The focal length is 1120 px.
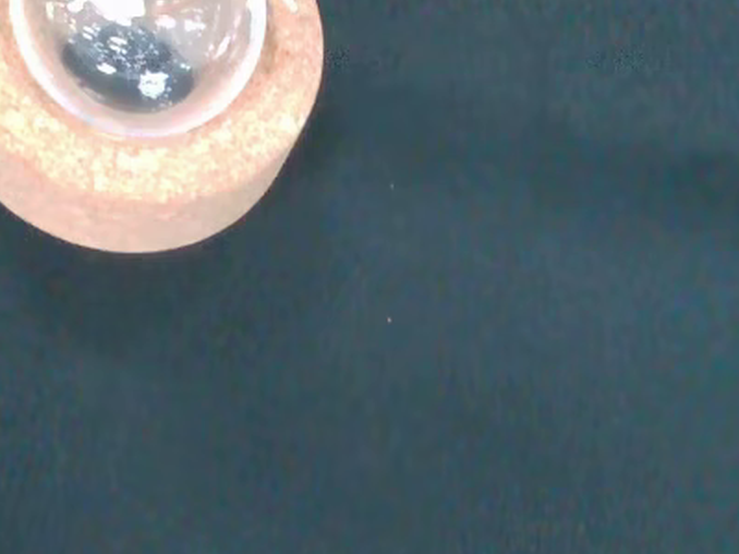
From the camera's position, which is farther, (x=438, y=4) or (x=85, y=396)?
(x=438, y=4)

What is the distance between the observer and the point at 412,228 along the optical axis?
268mm

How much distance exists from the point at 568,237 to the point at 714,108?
0.060m

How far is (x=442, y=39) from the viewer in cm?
28.7

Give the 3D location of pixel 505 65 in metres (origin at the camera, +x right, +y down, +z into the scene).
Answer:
(0.034, -0.053, 0.290)

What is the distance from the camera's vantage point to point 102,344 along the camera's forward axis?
0.238m

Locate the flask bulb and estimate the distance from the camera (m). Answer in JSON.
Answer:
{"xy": [139, 12], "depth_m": 0.216}

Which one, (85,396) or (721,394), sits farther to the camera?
(721,394)

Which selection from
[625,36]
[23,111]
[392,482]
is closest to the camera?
[23,111]

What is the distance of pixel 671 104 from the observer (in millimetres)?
302

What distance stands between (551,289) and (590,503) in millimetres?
52

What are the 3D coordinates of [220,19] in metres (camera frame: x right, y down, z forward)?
(-0.029, -0.051, 0.226)

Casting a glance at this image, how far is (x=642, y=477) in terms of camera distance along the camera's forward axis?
266mm

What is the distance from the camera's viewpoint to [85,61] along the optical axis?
0.222 metres

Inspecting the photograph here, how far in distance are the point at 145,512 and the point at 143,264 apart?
0.177 ft

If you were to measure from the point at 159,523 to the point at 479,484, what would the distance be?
0.072 metres

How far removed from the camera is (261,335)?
249 millimetres

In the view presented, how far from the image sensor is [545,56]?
0.295 m
